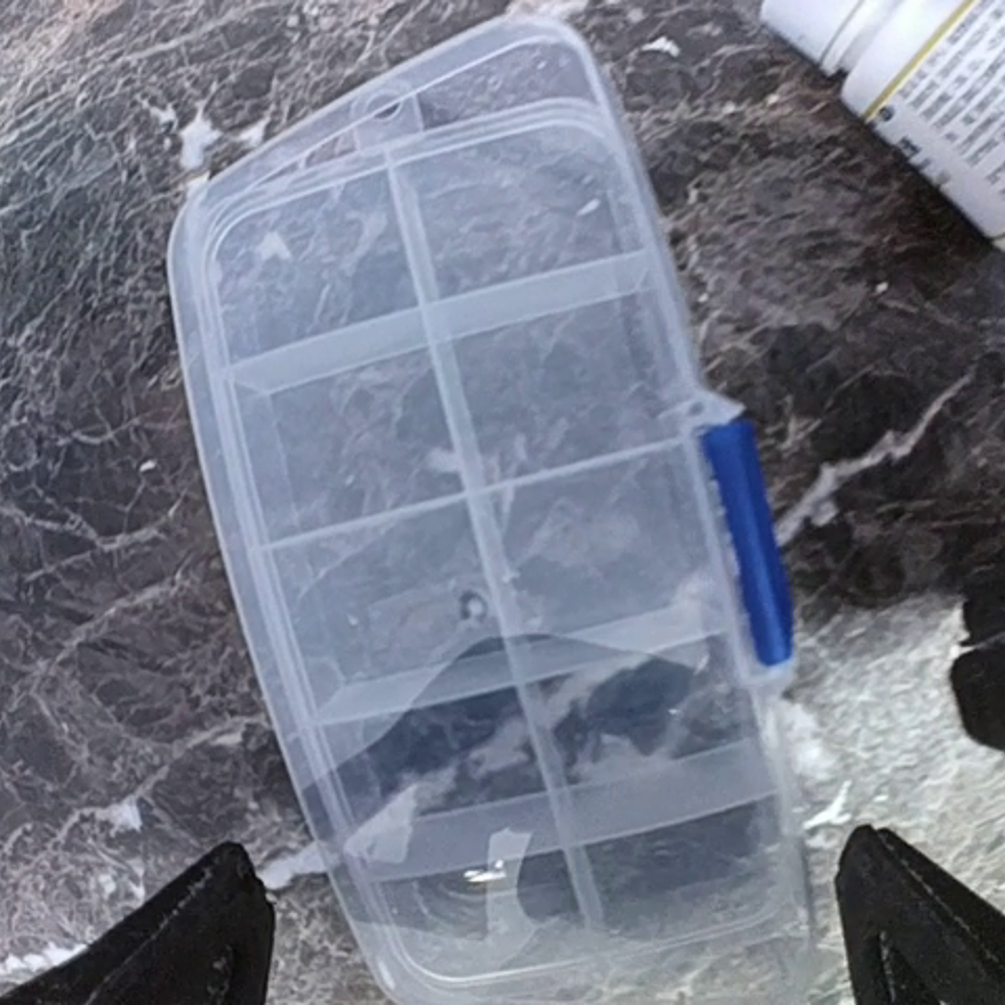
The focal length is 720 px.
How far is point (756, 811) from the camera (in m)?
0.111
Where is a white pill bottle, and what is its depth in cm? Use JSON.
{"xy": [962, 82], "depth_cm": 7.8}
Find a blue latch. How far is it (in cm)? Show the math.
Position in the image: (733, 449)
Edges: (726, 427), (785, 662)
Span in the image = √((785 − 726)² + (662 − 427)²) = 242 px
True span ≈ 2.4 cm
Depth = focal length × true span / span in the image = 720 × 2.4 / 242 = 7.1 cm
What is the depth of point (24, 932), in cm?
11.6
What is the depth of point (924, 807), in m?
0.110
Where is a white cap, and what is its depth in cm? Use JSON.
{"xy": [821, 30], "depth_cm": 8.8}
